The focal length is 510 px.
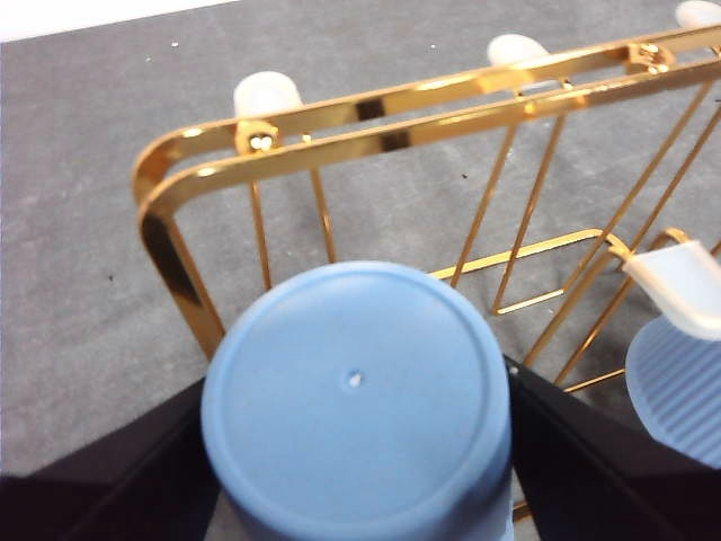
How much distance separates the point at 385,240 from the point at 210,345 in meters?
0.19

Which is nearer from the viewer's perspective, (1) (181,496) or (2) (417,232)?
(1) (181,496)

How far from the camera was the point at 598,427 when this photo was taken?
0.09 m

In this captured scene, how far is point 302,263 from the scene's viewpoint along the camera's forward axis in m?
0.30

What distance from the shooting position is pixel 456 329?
0.327ft

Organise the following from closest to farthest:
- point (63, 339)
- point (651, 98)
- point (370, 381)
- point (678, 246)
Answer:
point (370, 381) → point (678, 246) → point (63, 339) → point (651, 98)

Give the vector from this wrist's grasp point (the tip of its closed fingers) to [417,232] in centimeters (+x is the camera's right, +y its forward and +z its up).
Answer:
(3.0, 18.7, 5.1)

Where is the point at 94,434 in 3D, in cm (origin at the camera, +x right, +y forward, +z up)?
(-12.9, 24.2, -7.7)

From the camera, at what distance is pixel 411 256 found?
309mm

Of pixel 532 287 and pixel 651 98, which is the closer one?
pixel 532 287

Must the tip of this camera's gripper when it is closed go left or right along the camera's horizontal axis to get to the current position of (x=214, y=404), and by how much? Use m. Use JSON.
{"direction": "left", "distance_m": 0.028}

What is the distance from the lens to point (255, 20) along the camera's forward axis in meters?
0.47

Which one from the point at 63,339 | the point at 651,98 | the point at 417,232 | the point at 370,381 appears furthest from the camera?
the point at 651,98

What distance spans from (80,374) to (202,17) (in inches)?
13.86

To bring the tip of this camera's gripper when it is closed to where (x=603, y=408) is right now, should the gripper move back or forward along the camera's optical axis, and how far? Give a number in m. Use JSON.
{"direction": "forward", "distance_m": 0.119}

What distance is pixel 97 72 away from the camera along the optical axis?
16.36 inches

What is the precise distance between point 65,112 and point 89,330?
202mm

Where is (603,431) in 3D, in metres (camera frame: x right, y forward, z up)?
(0.042, 0.092, -0.028)

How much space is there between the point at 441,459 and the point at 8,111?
1.448 ft

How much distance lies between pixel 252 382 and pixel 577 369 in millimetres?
214

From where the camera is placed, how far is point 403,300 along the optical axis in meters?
0.10

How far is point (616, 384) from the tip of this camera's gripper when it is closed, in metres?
0.18

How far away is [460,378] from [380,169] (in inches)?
10.85

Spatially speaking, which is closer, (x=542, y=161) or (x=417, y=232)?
(x=417, y=232)

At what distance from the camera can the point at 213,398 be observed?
0.308 feet

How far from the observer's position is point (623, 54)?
0.13 m

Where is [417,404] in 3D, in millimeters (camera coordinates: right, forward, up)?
(9, 91, -24)
